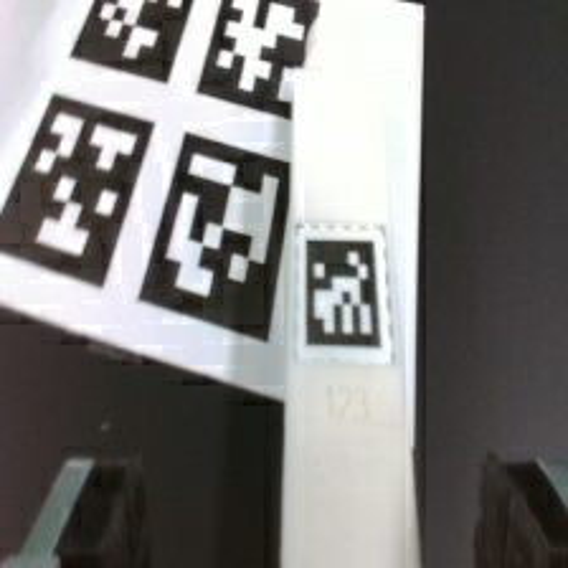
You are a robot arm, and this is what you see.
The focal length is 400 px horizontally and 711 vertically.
Operator: Tell me the distance from the viewpoint to pixel [465, 508].
Robot: 4.8 inches
Operator: Tell me how much more distant pixel [406, 112] is than pixel [31, 244].
Robot: 1.0 inches
Operator: Checking: how far is pixel [95, 57] from my camera right now?
Robot: 7.3 inches
Operator: please estimate depth for pixel [358, 386]
Robot: 3.9 inches
Operator: Between pixel [406, 112] and pixel [277, 450], what's the distance?
Robot: 4.1 inches
Operator: dist pixel [358, 386] to pixel [95, 57]?
Robot: 6.1 inches
